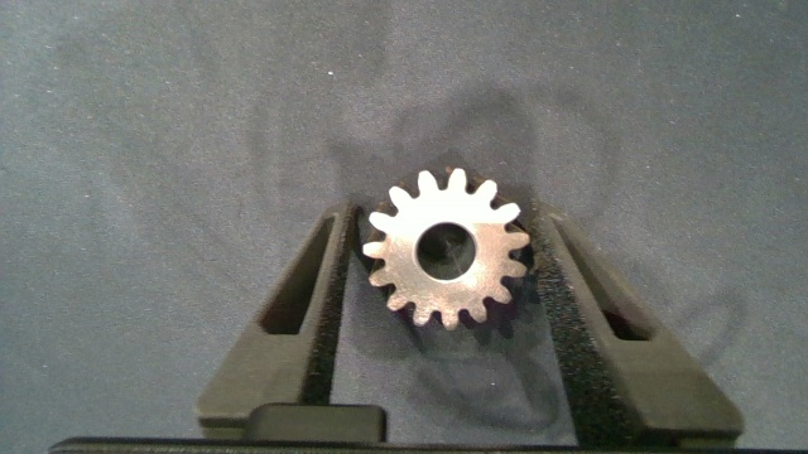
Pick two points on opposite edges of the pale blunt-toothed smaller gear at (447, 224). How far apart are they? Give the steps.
Physical span: about 3.6 cm
Edge pixels: (440, 312), (452, 171)
Span in pixels = sqrt((452 - 440)^2 + (312 - 171)^2) = 142 px
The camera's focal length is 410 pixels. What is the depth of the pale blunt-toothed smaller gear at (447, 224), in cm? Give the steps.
Distance from the camera = focal length * physical span / span in pixels = 410 * 3.6 / 142 = 10.4 cm
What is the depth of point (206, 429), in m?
0.065
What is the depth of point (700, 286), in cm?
13.3
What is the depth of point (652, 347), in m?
0.076
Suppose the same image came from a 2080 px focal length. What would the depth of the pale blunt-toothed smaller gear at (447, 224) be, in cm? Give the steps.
Distance from the camera = focal length * physical span / span in pixels = 2080 * 3.6 / 142 = 52.7 cm
